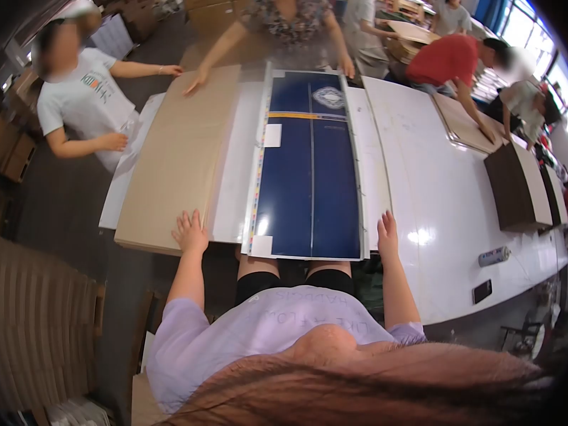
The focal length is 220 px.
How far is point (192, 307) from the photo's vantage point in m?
0.432

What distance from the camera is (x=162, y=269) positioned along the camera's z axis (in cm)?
119.7

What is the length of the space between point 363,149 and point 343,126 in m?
0.144

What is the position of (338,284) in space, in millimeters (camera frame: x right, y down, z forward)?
(316, 408, 1171)

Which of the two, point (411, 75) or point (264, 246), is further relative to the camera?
point (411, 75)

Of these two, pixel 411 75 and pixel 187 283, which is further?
pixel 411 75

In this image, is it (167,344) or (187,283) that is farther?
(187,283)

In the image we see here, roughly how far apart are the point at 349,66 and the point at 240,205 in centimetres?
84.0

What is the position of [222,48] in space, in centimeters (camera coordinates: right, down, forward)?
(-27.7, -79.5, 79.5)

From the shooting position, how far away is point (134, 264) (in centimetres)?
121.6

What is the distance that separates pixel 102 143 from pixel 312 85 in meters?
0.998

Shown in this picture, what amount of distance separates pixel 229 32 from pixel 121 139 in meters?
0.710

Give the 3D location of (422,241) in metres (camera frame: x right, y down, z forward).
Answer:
(0.515, 0.105, 0.684)

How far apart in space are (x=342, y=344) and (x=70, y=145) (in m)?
1.155

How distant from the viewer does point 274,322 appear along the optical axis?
0.973ft

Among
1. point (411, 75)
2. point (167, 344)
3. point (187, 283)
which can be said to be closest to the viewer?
point (167, 344)

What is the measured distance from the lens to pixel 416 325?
13.92 inches

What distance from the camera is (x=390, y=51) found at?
4.780 feet

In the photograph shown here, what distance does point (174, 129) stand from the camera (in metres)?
0.772

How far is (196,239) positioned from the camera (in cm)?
58.9

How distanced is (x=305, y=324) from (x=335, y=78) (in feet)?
3.763

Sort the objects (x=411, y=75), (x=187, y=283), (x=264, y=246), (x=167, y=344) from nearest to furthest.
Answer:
1. (x=167, y=344)
2. (x=187, y=283)
3. (x=264, y=246)
4. (x=411, y=75)

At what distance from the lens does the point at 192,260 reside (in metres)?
0.540
